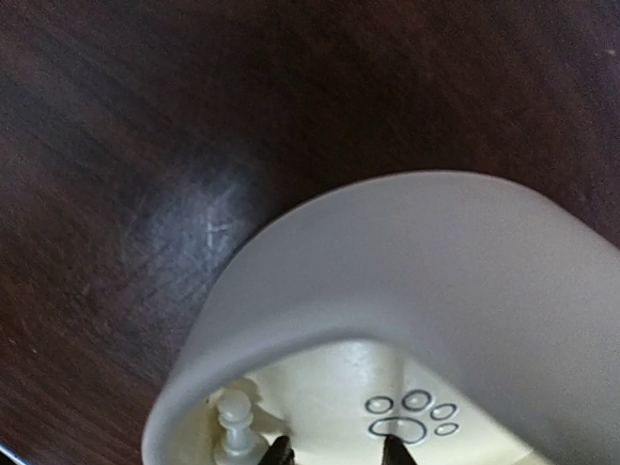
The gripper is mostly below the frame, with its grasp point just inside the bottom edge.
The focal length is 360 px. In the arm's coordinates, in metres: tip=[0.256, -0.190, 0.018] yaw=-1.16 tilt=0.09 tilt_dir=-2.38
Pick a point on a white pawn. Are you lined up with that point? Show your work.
White pawn: at (241, 449)
Going straight down, the gripper lands at: (338, 443)
Error right in the image ≈ -0.026 m
Error up in the image ≈ 0.010 m
Image right, in the arm's axes = (cos(yaw), sin(yaw)) = (cos(-1.16), sin(-1.16)) = (0.399, -0.917)
Image up, in the arm's axes = (-sin(yaw), cos(yaw)) = (0.917, 0.399)
Move = error right × image right + error up × image up = -0.026 × (0.399, -0.917) + 0.010 × (0.917, 0.399) = (-0.001, 0.028) m
New position = tip + move = (0.256, -0.190) + (-0.001, 0.028) = (0.255, -0.162) m
Distance to move = √((-0.001)² + 0.028²) = 0.028 m
Lined up (within 0.02 m)? 0.028 ≥ 0.02, so no
